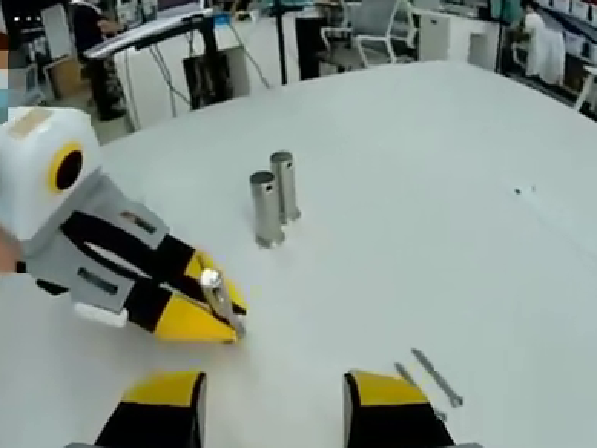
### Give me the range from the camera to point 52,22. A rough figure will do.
2.95 m

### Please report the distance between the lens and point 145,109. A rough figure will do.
1.73 m

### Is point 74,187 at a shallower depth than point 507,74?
yes

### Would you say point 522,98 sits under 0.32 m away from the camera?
no

